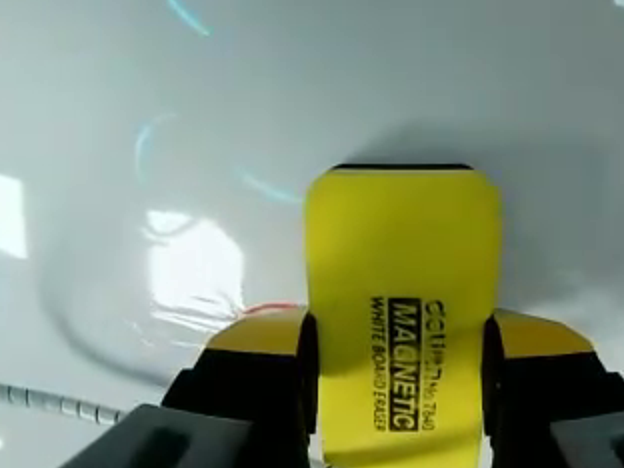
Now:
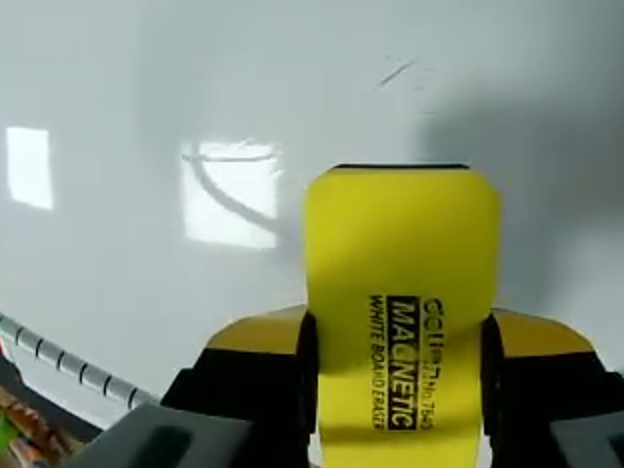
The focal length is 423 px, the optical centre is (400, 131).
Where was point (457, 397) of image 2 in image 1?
moved
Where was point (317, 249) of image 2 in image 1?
moved
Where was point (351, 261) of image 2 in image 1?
moved
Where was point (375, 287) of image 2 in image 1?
moved
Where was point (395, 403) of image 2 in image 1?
moved
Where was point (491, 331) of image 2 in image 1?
on the gripper
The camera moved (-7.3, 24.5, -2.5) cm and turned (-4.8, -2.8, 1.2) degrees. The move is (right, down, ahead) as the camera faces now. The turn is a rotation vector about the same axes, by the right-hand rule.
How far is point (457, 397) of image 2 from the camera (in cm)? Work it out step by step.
Same point in image 1: it moved, so can't triangulate
Depth ≈ 9.3 cm
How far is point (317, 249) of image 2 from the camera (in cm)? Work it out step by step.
Same point in image 1: it moved, so can't triangulate
Depth ≈ 9.5 cm
